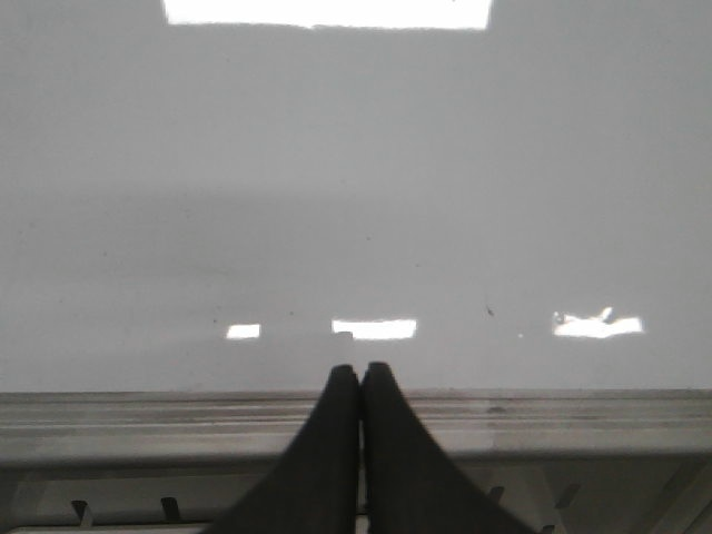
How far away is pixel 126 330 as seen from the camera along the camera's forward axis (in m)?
0.16

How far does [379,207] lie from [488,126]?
0.149 ft

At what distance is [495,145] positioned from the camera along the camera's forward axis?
0.587ft

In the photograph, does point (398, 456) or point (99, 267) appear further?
point (99, 267)

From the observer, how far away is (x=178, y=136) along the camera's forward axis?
165 millimetres

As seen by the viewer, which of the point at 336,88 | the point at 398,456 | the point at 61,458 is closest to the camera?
the point at 398,456

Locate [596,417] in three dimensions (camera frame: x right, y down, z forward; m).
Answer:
(0.072, 0.049, 0.166)

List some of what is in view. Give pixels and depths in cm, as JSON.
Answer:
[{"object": "rail", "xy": [579, 413], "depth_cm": 16.7}]

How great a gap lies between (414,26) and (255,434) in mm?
136

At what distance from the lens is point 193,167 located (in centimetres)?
16.5

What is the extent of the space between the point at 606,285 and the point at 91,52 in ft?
0.58

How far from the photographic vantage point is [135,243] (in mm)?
162

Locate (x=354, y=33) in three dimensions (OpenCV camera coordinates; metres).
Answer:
(-0.002, -0.070, 0.174)

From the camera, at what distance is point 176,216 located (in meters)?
0.16

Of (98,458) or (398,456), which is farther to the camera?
(98,458)

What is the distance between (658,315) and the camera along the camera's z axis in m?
0.18

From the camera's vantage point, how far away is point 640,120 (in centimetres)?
19.0

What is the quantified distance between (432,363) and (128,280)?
0.10 m
